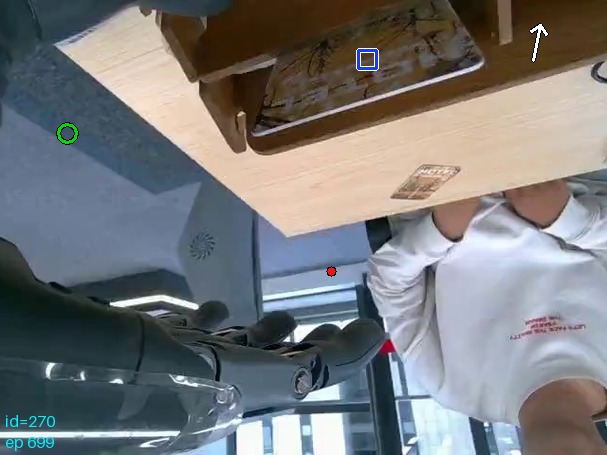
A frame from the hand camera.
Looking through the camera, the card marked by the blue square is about 112 mm away.
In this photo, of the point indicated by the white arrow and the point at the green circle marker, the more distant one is the point at the green circle marker.
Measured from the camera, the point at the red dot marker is 3527 mm away.
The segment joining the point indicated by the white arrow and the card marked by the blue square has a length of 68 mm.
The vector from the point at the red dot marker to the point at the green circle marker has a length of 2432 mm.
